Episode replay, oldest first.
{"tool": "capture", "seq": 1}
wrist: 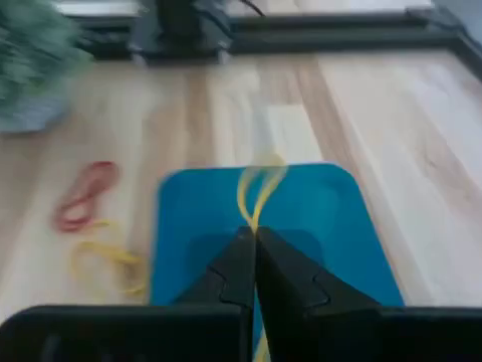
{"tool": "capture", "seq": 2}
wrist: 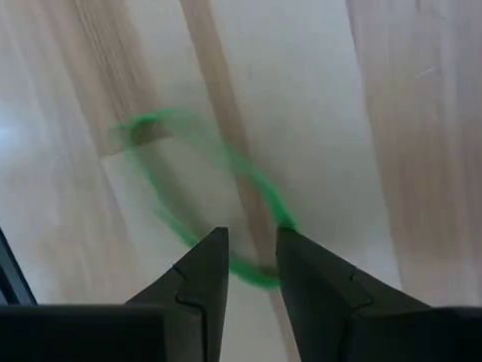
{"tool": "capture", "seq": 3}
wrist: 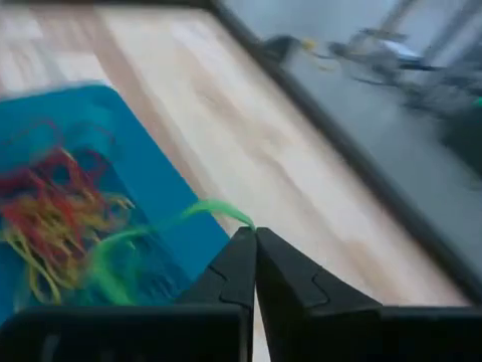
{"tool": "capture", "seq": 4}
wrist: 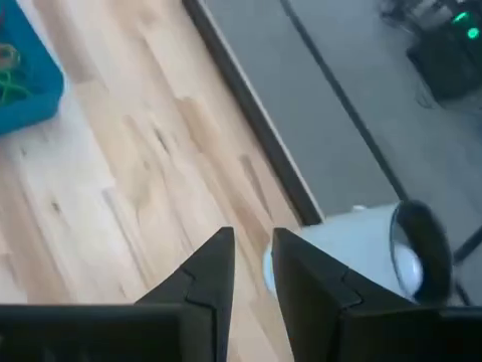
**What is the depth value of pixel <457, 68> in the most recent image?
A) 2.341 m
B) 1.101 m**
A

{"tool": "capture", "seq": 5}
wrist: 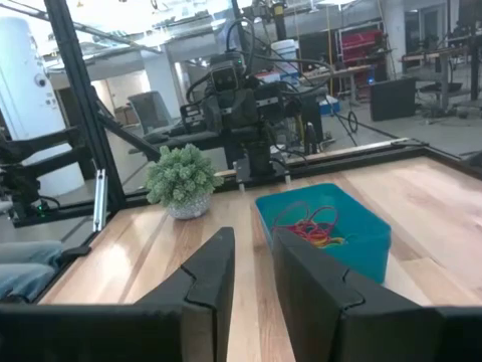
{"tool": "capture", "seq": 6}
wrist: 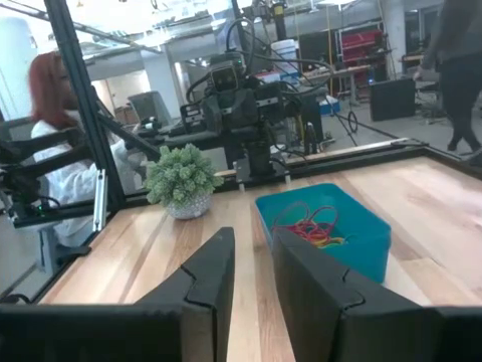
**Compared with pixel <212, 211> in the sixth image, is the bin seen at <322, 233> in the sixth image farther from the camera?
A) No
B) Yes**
A

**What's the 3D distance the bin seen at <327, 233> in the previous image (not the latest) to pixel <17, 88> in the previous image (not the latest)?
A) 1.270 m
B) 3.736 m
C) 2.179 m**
B

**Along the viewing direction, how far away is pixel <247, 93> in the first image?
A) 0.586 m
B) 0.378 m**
B

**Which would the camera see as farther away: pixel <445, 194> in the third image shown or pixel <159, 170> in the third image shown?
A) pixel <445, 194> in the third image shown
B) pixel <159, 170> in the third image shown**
A

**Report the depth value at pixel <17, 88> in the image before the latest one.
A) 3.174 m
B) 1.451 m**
A

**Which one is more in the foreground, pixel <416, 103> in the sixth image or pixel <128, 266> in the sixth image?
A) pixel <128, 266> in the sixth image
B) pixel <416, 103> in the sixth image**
A

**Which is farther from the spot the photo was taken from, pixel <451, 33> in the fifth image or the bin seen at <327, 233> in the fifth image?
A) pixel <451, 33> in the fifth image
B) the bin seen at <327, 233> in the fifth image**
A

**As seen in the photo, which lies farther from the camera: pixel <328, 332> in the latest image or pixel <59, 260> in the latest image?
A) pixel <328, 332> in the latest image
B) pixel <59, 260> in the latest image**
B

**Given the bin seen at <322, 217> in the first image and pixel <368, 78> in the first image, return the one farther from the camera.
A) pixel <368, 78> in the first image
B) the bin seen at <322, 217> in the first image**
A

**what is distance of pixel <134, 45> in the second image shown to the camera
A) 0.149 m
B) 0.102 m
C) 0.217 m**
B

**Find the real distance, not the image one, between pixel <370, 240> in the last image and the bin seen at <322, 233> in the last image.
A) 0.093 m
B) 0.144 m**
B

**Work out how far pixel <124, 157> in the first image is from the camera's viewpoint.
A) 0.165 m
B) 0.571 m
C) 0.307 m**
C

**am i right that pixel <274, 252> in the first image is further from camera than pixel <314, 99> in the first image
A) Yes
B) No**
B

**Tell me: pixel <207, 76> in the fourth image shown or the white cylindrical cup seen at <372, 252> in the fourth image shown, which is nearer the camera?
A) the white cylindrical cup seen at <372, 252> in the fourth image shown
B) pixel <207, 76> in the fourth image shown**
A

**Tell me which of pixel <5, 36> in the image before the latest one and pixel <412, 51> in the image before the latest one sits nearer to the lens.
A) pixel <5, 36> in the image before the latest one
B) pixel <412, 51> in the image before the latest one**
A

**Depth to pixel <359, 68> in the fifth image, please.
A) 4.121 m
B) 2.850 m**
A

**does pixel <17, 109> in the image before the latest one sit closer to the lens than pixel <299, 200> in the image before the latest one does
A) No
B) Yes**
A

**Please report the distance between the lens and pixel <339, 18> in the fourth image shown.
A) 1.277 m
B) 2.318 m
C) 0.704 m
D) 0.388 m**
B

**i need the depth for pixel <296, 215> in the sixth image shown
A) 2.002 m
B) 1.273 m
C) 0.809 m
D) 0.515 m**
D

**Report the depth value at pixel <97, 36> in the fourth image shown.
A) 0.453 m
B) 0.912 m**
A

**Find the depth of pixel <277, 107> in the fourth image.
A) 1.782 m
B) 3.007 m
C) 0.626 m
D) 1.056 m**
A

